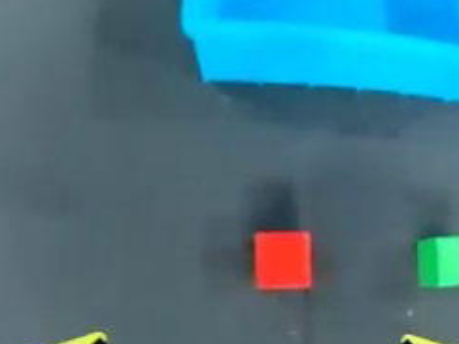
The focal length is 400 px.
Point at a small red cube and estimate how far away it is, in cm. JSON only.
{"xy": [280, 252], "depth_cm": 21.7}
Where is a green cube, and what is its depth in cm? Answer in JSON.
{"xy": [448, 259], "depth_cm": 21.8}
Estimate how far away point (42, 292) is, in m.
0.233
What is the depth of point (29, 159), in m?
0.250
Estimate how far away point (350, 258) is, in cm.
24.5
